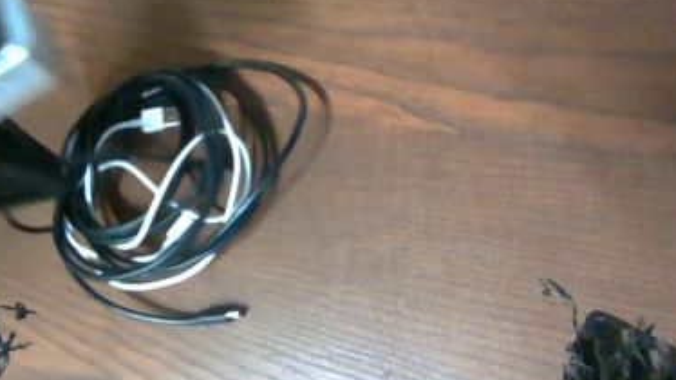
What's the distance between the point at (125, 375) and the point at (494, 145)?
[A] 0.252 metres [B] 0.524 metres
A
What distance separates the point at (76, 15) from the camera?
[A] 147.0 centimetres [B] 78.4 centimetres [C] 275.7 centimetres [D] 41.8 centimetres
D
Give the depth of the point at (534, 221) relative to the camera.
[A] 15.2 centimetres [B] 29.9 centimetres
B
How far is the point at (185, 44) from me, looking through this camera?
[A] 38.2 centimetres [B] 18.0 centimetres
A
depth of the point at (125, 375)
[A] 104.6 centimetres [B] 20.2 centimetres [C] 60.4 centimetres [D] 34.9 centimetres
D
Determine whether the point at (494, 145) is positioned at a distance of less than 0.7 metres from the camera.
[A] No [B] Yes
B
